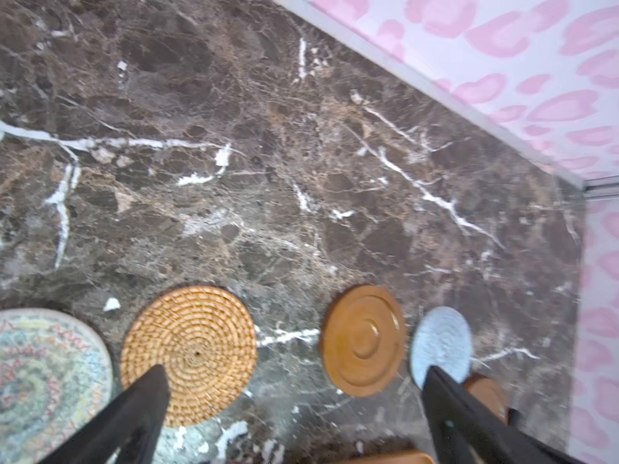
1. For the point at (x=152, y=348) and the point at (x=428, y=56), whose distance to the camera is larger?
The point at (x=428, y=56)
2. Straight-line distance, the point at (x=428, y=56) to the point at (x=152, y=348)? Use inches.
16.6 in
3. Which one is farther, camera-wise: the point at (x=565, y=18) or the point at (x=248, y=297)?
The point at (x=565, y=18)
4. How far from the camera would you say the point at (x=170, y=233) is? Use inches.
8.2 in
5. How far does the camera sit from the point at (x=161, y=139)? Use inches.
8.1 in
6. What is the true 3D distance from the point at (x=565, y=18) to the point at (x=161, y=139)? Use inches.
15.9 in
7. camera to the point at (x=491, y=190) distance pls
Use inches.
15.9 in
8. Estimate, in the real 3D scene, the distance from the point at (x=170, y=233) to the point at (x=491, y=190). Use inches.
17.2 in
